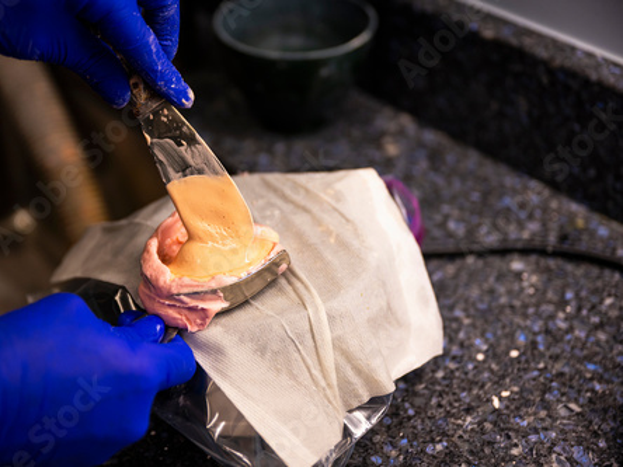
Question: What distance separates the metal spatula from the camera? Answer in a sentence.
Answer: Measured from the camera, the metal spatula is 42.4cm away.

